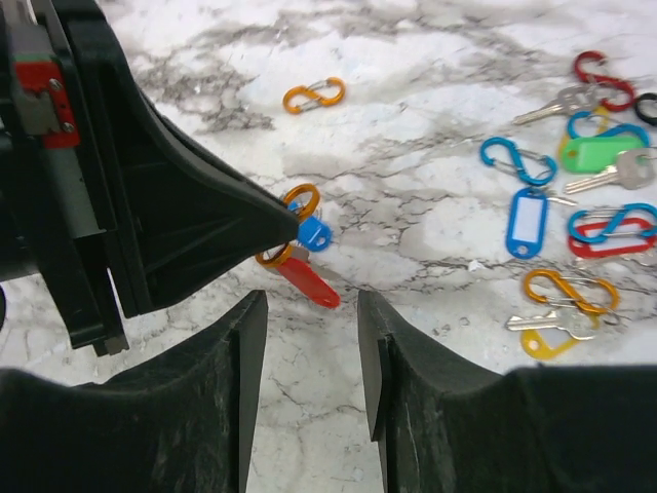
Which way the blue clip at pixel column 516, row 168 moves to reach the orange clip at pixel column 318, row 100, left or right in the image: left.
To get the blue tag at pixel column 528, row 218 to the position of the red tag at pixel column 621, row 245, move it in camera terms 49 mm right, 18 mm down and 18 mm back.
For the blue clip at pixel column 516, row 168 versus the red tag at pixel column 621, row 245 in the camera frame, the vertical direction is up.
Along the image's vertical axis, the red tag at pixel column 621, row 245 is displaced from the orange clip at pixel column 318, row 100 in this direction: down.
